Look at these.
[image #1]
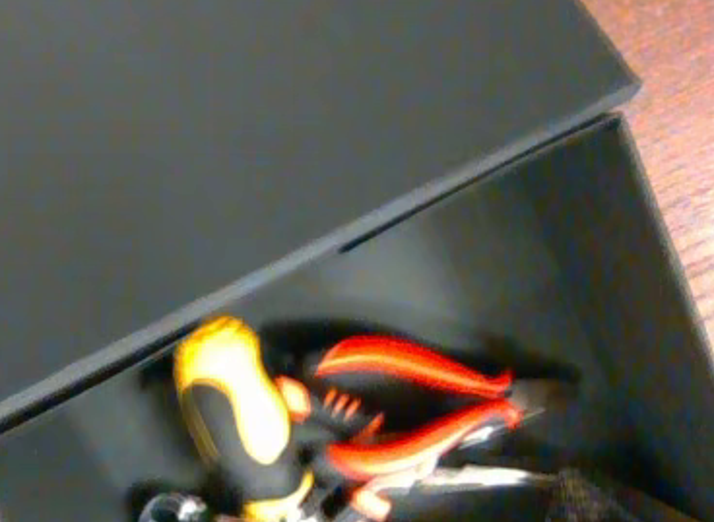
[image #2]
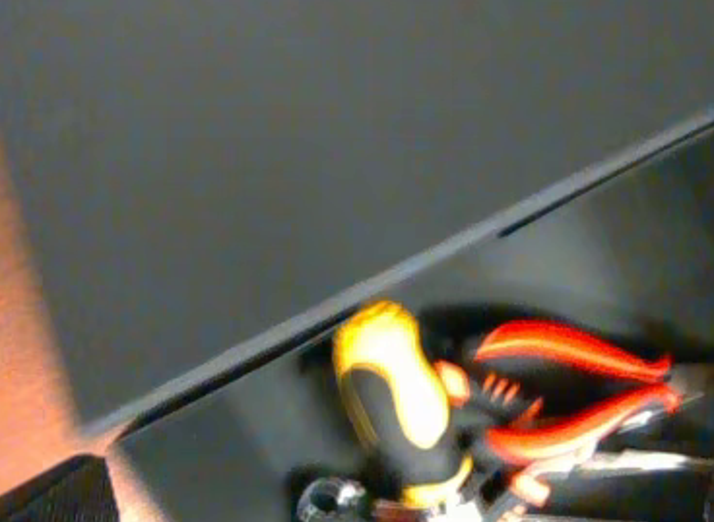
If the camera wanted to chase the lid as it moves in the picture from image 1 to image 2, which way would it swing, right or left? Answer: Right.
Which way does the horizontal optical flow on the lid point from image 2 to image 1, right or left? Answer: Left.
